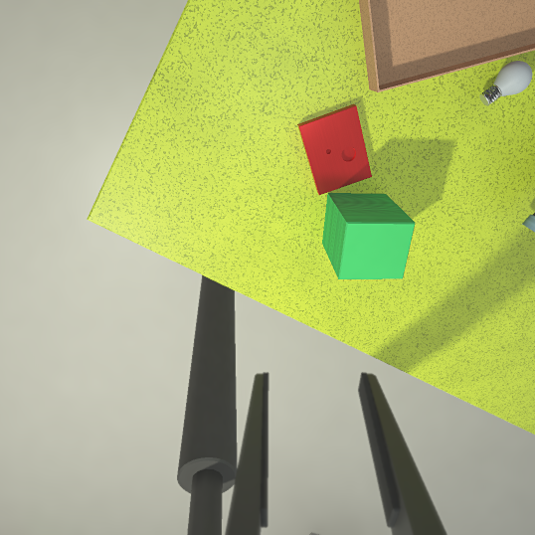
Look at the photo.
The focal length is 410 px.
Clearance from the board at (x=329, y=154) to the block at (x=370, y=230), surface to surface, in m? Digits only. 0.004
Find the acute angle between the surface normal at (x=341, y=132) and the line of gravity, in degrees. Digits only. 0
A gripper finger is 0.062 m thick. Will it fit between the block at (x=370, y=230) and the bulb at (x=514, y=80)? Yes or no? Yes
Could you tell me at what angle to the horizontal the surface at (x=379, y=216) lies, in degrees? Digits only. 90
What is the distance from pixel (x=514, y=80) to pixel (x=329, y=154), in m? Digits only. 0.178
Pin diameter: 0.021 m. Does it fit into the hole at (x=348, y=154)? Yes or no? No
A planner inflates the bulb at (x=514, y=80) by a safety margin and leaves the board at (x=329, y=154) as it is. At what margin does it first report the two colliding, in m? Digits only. 0.116
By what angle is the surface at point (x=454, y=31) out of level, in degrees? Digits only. 0
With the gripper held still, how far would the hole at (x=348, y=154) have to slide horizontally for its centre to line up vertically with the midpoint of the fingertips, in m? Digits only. 0.090
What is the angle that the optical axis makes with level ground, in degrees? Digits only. 61
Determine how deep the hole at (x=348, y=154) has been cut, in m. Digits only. 0.005
